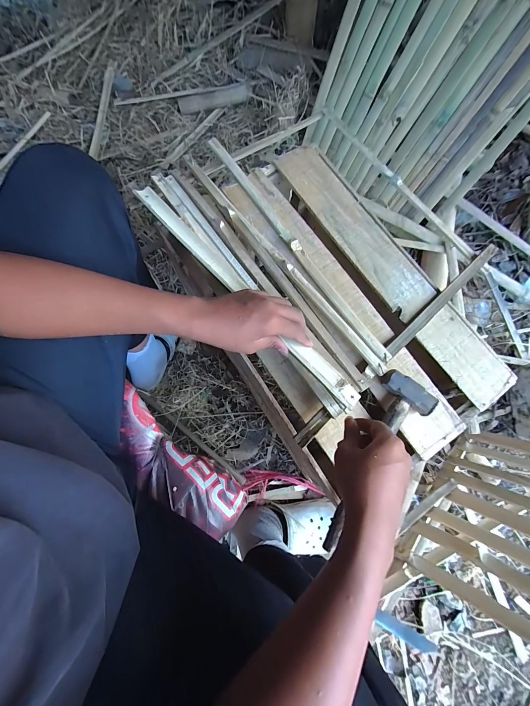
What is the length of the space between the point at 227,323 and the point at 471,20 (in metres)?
0.832

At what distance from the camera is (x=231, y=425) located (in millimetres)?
768

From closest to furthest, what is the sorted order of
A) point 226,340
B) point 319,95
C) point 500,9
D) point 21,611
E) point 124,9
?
1. point 21,611
2. point 226,340
3. point 500,9
4. point 319,95
5. point 124,9

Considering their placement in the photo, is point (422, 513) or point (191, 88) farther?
point (191, 88)

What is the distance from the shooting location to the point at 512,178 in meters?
0.908

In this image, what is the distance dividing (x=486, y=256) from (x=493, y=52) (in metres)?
0.458

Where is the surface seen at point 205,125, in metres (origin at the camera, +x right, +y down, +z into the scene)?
(-0.194, -0.747, 0.935)

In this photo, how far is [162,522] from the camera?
18.28 inches

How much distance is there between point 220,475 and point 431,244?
81.0 cm

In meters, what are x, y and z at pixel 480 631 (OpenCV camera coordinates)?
(0.514, 0.666, 0.680)

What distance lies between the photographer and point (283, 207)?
539 mm

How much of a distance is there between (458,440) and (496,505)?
17.4 cm

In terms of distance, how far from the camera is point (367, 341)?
1.509ft

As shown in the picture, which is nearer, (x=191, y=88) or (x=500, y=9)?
(x=500, y=9)

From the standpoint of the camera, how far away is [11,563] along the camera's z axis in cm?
19.7

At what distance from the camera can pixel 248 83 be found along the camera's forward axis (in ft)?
3.038

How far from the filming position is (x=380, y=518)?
0.268 metres

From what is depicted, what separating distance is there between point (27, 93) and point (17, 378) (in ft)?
3.466

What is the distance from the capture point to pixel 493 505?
61.8 cm

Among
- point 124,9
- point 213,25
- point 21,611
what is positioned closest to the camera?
point 21,611

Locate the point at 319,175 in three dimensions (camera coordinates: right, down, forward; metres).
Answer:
(0.107, -0.351, 0.564)

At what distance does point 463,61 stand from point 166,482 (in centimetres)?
106.4

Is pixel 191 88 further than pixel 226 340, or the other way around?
pixel 191 88
